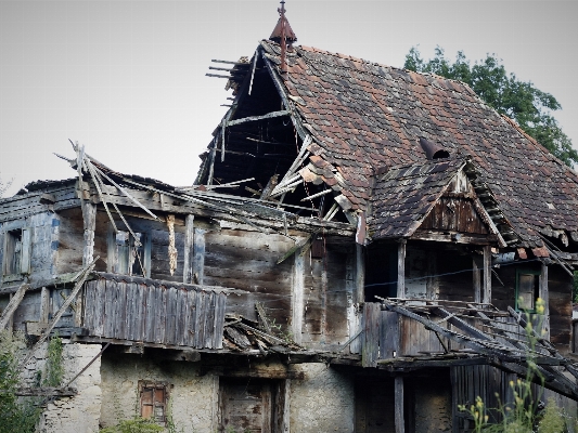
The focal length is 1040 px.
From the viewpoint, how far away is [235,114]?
82.4 ft

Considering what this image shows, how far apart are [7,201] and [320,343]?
270 inches

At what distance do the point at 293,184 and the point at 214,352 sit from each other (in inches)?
173

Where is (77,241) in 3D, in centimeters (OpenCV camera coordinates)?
(-382, 46, 1882)

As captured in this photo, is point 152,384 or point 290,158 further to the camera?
point 290,158

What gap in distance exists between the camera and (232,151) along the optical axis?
25758 mm

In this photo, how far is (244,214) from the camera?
65.1 ft

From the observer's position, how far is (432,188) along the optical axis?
2061cm

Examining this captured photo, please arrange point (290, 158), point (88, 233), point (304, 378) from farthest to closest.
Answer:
point (290, 158)
point (304, 378)
point (88, 233)

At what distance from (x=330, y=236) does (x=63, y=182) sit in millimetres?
5920

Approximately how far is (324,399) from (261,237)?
359 centimetres

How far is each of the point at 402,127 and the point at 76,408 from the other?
436 inches

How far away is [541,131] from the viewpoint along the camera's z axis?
122ft

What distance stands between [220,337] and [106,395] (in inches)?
89.5

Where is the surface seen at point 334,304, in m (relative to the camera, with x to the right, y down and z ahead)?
(0.95, 1.84, 21.68)

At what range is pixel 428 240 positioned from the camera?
20.7 m

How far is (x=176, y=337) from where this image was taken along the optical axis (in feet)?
60.7

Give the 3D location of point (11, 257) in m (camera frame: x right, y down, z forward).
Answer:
(-5.32, 0.78, 19.95)

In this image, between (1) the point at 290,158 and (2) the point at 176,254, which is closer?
(2) the point at 176,254

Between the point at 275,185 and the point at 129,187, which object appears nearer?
the point at 129,187

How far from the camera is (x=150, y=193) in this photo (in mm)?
18674

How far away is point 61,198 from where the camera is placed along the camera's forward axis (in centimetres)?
1854

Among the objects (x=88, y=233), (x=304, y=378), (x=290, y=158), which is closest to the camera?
(x=88, y=233)
